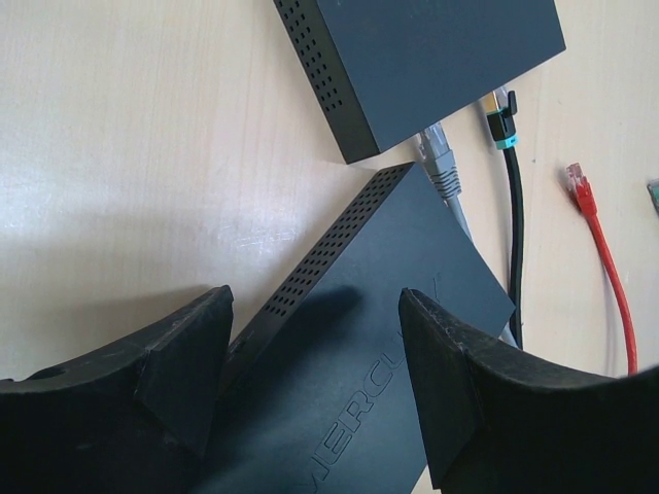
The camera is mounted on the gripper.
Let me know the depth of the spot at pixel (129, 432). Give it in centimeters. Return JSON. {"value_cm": 7}
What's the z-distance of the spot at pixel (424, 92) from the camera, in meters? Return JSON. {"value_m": 0.17}
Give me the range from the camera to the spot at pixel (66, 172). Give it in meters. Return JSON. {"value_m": 0.13}
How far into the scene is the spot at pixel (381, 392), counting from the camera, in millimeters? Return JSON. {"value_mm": 162}
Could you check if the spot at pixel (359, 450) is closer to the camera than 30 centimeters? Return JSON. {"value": true}
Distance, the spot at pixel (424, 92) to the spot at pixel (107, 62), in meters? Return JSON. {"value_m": 0.12}
